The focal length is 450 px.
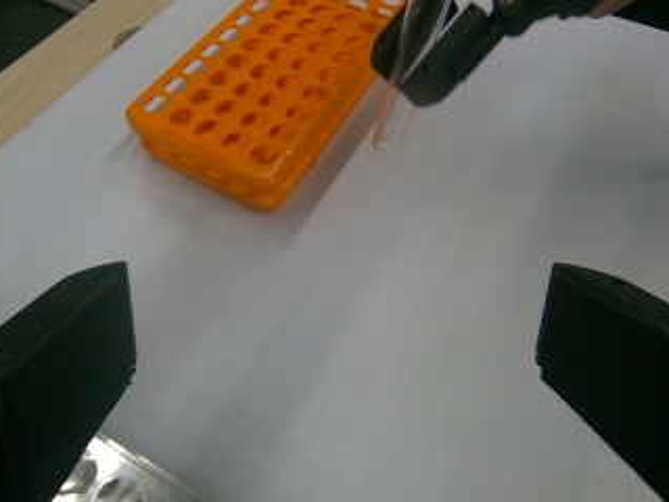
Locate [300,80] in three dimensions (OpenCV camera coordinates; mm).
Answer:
(-26, -124, 328)

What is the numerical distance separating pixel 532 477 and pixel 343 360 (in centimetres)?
12.0

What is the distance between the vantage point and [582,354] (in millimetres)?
84

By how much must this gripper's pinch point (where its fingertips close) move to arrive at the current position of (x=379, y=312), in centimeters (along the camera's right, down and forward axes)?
(2.8, 3.3, 18.4)

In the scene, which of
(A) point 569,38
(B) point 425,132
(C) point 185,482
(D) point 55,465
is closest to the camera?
(D) point 55,465

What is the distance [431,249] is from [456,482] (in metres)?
0.15

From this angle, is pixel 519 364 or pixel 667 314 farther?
pixel 519 364

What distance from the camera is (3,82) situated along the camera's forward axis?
0.40m

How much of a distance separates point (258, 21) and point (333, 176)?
142 mm

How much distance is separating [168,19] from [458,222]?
0.34 metres

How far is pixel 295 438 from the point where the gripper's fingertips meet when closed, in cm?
17.4

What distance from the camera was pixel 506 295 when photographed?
312 mm

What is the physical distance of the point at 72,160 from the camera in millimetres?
334

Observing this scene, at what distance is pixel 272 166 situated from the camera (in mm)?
288

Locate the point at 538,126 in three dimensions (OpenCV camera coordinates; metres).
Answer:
(0.168, -0.104, 0.392)

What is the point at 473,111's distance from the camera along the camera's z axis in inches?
15.51

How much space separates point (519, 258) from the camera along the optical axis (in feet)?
1.07

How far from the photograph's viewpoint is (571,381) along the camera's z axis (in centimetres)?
8.6

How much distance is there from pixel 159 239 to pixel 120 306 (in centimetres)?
24.3

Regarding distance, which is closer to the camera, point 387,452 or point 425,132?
point 387,452

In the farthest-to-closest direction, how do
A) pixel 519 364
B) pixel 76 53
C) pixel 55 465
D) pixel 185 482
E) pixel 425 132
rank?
1. pixel 76 53
2. pixel 425 132
3. pixel 519 364
4. pixel 185 482
5. pixel 55 465

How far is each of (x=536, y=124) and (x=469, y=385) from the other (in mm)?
235

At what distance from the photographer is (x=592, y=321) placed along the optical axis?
8.1 cm

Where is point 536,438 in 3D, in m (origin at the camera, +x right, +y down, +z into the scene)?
(0.115, 0.107, 0.269)

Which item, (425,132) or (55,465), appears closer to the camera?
(55,465)

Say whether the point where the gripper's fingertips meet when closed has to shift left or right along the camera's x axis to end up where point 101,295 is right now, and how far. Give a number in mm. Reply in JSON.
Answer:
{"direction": "left", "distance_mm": 40}

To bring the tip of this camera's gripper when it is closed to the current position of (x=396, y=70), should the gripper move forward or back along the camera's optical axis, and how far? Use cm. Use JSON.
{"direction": "forward", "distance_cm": 7.2}
